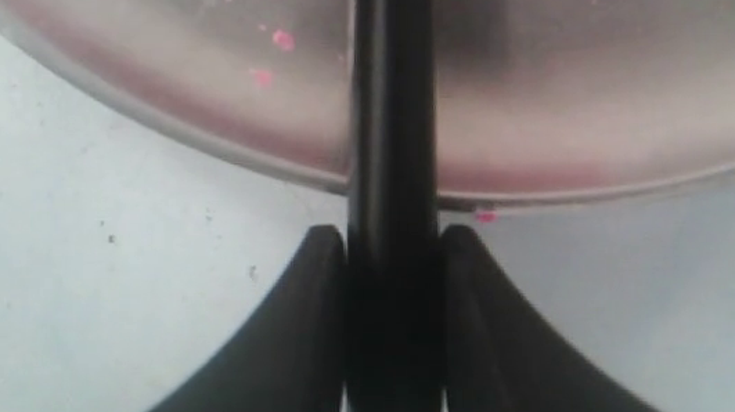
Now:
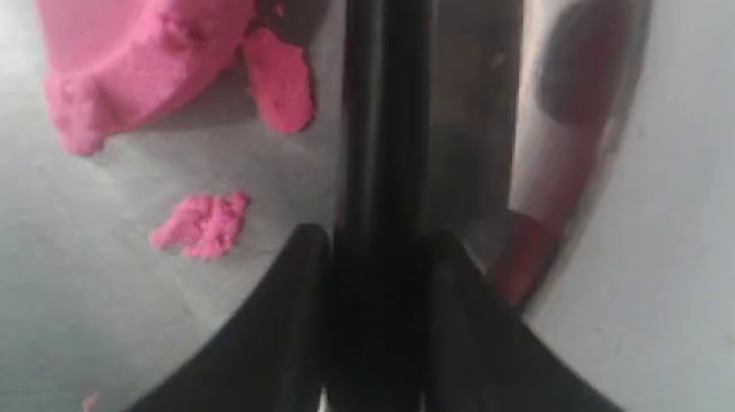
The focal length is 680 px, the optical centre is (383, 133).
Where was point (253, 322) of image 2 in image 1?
on the gripper
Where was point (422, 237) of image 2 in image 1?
on the gripper
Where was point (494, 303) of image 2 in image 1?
on the gripper
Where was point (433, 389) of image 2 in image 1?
on the gripper
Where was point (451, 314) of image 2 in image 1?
on the gripper
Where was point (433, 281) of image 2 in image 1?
on the gripper
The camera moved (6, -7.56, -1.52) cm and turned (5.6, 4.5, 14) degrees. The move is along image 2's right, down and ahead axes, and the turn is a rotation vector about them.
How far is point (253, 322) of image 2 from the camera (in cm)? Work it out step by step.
Match in image 1: it moves with the camera, so can't triangulate
Estimated depth ≈ 8.7 cm
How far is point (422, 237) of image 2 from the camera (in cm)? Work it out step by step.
Match in image 1: it moves with the camera, so can't triangulate
Estimated depth ≈ 10.9 cm
